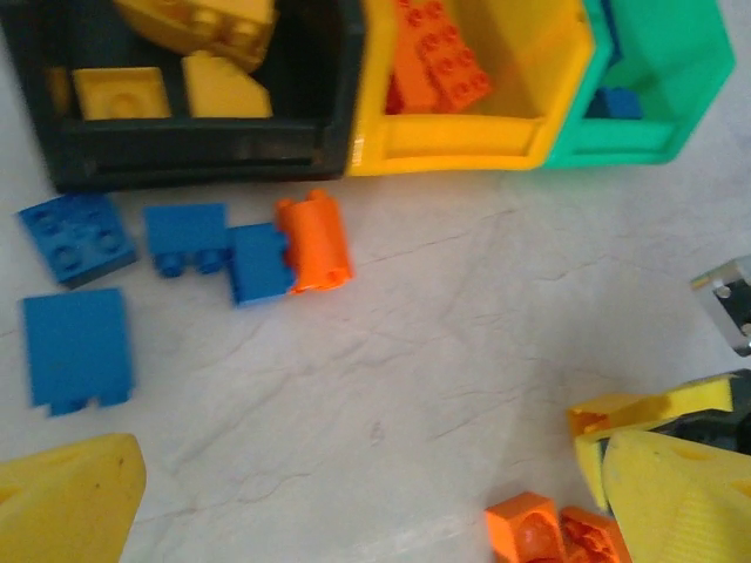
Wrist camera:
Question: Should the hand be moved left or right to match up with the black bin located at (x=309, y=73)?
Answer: left

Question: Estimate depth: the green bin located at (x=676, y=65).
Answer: I'd estimate 29.5 centimetres.

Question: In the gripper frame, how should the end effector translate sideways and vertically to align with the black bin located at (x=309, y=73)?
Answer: To line the gripper up with the black bin located at (x=309, y=73) in its own frame, it should move 2.7 centimetres left and 6.7 centimetres up.

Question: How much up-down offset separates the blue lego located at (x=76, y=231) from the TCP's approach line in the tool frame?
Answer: 1.2 centimetres up in the wrist view.

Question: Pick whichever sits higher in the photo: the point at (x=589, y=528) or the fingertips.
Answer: In the photo, the fingertips appear higher than the point at (x=589, y=528).

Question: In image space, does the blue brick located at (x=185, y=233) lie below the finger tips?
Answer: No.

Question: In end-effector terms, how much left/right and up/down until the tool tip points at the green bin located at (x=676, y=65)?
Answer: 19.9 centimetres right and 7.0 centimetres up in the gripper frame.

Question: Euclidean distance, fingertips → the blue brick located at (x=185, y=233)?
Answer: I'd put it at 13.0 centimetres.

